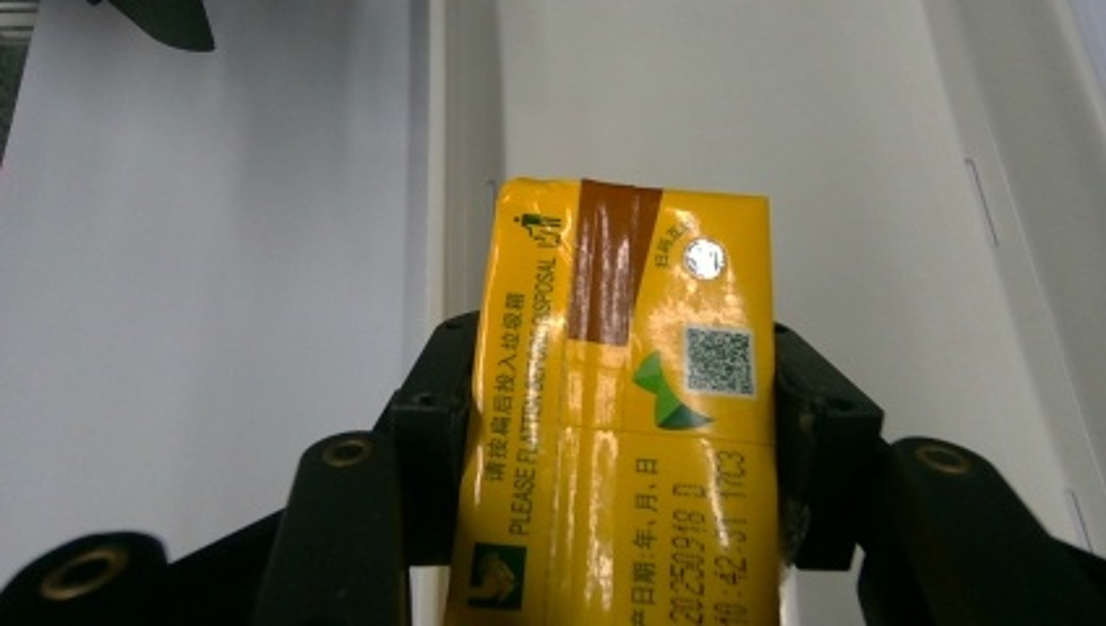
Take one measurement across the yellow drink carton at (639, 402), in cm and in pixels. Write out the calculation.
Actual size ≈ 3.9 cm
Edge pixels: (476, 402), (770, 402)
Size in the image = 770 - 476 = 294 px
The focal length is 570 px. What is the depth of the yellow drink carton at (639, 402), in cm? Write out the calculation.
Depth = focal length * actual size / size in the image = 570 * 3.9 / 294 = 7.6 cm
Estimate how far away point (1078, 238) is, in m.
0.17
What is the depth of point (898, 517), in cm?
6.1
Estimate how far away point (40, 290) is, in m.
0.19
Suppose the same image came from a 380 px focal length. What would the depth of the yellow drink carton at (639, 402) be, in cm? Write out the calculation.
Depth = focal length * actual size / size in the image = 380 * 3.9 / 294 = 5.0 cm
